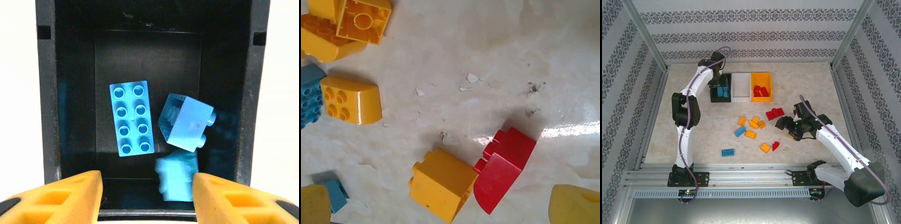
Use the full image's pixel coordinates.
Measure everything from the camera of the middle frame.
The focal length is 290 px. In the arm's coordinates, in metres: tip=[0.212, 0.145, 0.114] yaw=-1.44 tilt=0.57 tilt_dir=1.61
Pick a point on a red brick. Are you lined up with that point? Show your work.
Red brick: at (503, 164)
Where the gripper would land: (532, 89)
Offset right in the image ≈ -0.003 m
Offset up in the image ≈ -0.036 m
Image right, in the arm's axes = (cos(yaw), sin(yaw)) = (cos(-1.44), sin(-1.44)) = (0.130, -0.991)
Image up, in the arm's axes = (-sin(yaw), cos(yaw)) = (0.991, 0.130)
Move = offset right × image right + offset up × image up = -0.003 × (0.130, -0.991) + (-0.036) × (0.991, 0.130) = (-0.036, -0.002) m
Goal = tip + move = (0.212, 0.145) + (-0.036, -0.002) = (0.176, 0.143) m
Distance to move = √((-0.036)² + (-0.002)²) = 0.036 m
Lined up (within 0.02 m)? 0.036 ≥ 0.02, so no
